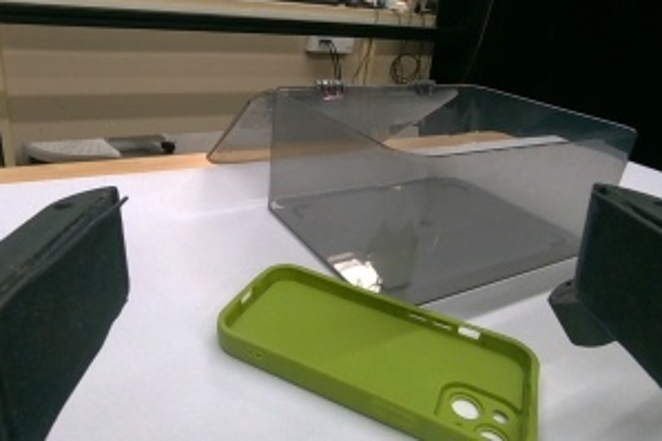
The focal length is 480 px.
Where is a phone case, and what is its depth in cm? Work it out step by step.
Position in the image: (435, 375)
Edges: (225, 306), (538, 413)
Span in the image = √((538 − 225)² + (413 − 306)²) = 331 px
Actual span ≈ 15.4 cm
Distance from the camera = focal length × actual span / span in the image = 480 × 15.4 / 331 = 22.3 cm
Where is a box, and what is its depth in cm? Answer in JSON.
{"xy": [435, 178], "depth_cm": 25.1}
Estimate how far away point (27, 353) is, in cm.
6.2
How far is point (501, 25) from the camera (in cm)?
143.3
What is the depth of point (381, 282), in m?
0.278
